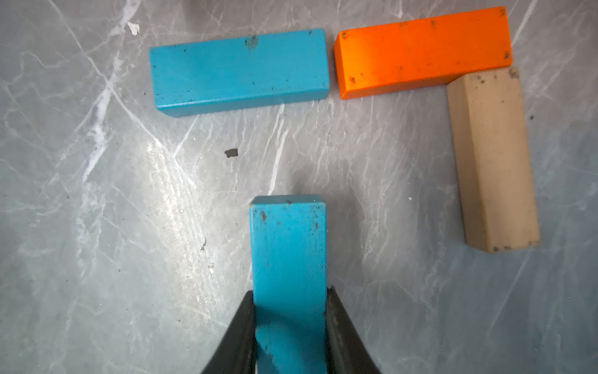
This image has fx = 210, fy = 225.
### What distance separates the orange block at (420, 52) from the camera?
0.108 meters.

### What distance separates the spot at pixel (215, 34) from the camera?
0.120 meters.

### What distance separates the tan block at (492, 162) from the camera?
0.109 meters.

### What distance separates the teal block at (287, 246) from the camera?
0.080 meters.

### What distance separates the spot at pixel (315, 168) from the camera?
0.121 meters.

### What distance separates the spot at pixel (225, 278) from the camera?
0.121 meters.

